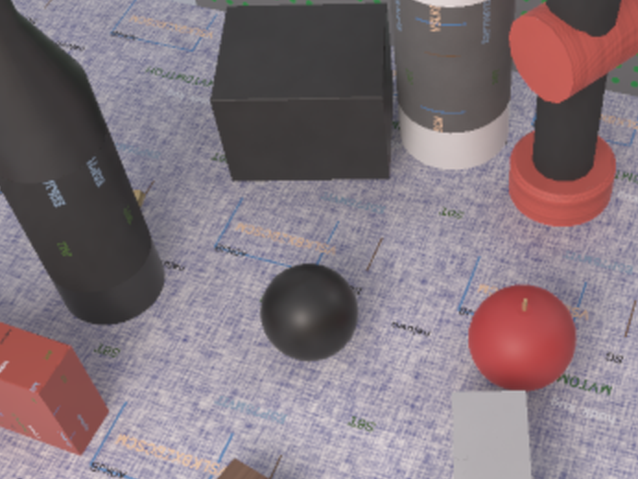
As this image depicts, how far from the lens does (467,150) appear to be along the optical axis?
798 millimetres

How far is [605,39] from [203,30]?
416mm

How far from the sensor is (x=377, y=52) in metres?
0.780

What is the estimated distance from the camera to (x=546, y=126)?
71.7cm

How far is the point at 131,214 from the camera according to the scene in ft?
2.321

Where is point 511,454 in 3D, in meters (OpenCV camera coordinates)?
(0.113, 0.126, 0.591)

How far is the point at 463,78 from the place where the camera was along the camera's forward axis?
74.3 centimetres

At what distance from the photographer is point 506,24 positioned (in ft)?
2.387

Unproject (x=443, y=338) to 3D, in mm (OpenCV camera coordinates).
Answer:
(87, 69, 715)

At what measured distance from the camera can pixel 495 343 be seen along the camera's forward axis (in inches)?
25.28

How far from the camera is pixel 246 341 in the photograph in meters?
0.733

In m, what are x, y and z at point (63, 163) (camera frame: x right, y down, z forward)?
(-0.150, -0.044, 0.636)

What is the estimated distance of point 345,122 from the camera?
0.771m
